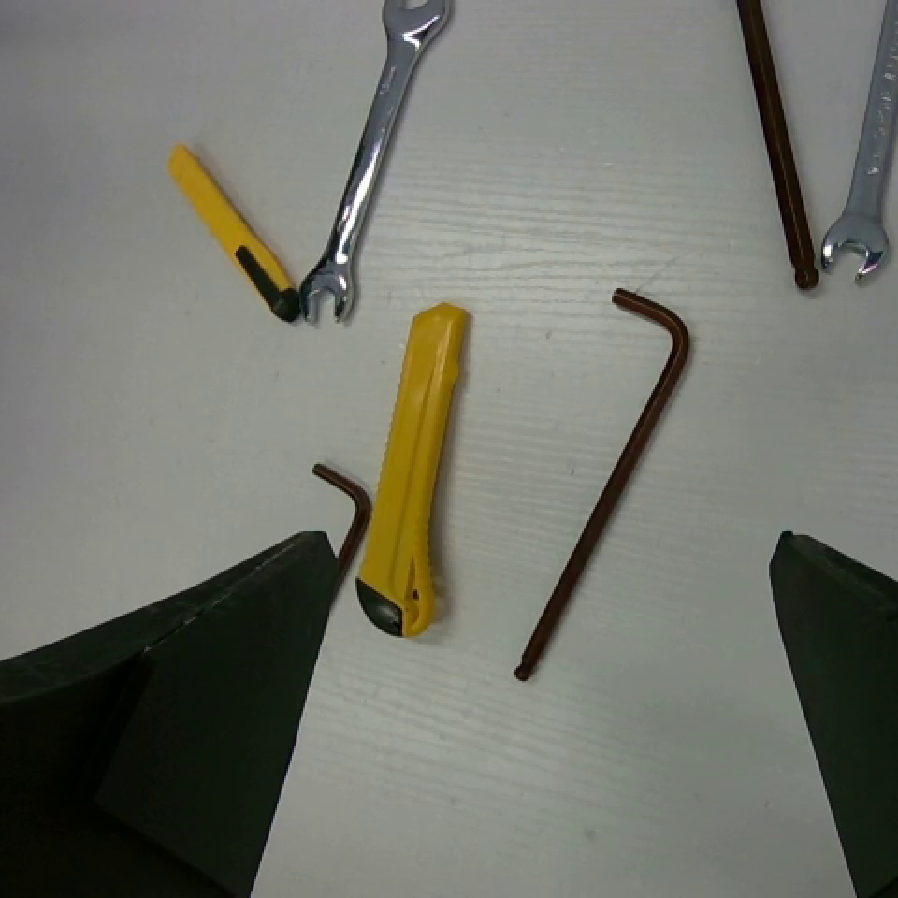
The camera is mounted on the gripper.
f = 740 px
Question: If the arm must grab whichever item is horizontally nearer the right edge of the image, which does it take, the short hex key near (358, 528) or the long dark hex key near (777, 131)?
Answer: the long dark hex key

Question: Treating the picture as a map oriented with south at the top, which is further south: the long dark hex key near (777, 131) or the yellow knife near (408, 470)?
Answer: the long dark hex key

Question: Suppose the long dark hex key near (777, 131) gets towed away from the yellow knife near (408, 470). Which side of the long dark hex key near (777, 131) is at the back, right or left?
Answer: left

